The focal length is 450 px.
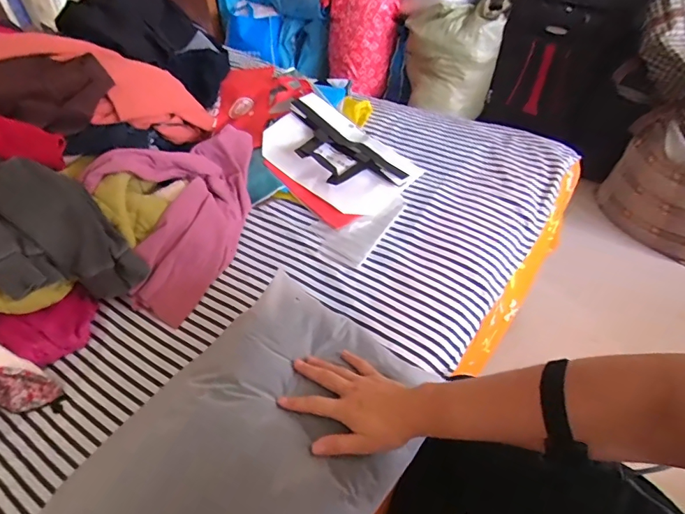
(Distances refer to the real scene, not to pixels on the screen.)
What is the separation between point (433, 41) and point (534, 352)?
118.5cm

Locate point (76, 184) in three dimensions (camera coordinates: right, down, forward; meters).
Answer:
(-0.454, -0.123, 0.741)

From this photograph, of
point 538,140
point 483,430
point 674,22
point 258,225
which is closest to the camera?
point 483,430

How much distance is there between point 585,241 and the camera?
1.470 m

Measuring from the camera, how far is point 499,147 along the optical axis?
1065 millimetres

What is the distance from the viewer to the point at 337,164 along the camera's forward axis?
101.9 centimetres

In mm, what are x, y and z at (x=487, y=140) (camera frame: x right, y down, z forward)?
(346, -279, 1090)

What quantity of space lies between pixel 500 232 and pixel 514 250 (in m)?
0.045

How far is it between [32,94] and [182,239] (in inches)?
15.93

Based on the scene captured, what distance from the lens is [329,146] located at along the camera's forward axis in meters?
1.041

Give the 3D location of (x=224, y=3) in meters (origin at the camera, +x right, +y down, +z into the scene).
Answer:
(-0.577, -1.237, 2.151)

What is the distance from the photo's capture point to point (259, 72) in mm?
1223

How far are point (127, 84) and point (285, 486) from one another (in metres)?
0.889

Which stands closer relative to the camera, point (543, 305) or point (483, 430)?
point (483, 430)

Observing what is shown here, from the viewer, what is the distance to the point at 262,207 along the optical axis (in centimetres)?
96.9

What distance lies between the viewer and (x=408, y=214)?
0.943 meters

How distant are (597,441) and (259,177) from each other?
0.811 metres

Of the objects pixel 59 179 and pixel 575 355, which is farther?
pixel 575 355

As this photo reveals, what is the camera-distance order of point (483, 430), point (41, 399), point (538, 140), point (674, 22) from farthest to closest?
point (674, 22) → point (538, 140) → point (41, 399) → point (483, 430)

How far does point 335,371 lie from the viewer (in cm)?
58.6

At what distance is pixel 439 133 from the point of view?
1.123 metres

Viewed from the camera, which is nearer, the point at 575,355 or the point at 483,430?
the point at 483,430

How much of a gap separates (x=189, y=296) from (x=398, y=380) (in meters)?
0.439
